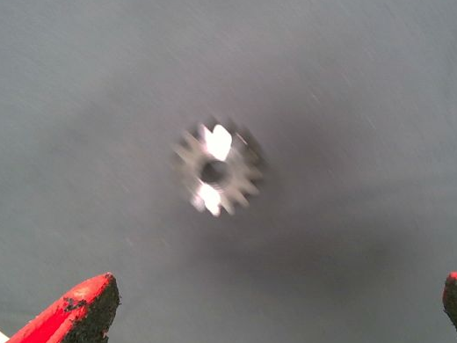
- How much is the width of the small gear?
a. 3.6 cm
b. 5.3 cm
- a
- So how far away from us is the small gear in this picture?
a. 15.9 cm
b. 10.4 cm
- a
